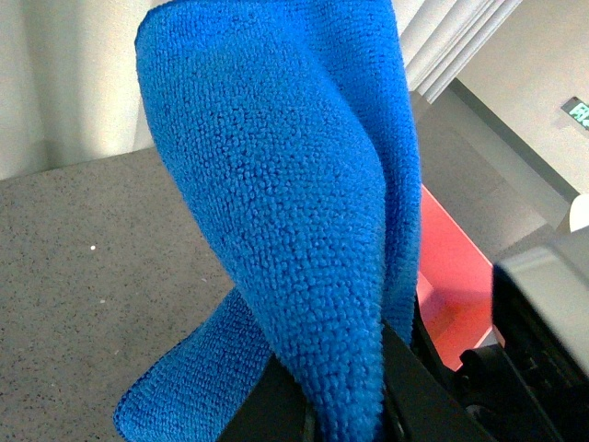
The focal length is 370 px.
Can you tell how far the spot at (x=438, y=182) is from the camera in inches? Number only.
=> 32.2
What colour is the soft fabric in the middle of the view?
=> Bright blue
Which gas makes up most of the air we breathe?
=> Nitrogen
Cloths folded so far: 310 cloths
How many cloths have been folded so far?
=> So far, 310 cloths have been folded.
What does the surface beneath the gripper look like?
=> It is a flat, dark grey-brown surface with small specks on it.
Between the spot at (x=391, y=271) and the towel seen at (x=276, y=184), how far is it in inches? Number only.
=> 1.8
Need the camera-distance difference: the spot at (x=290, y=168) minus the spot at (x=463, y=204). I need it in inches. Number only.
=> -28.2
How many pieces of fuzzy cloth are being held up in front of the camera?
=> Just one
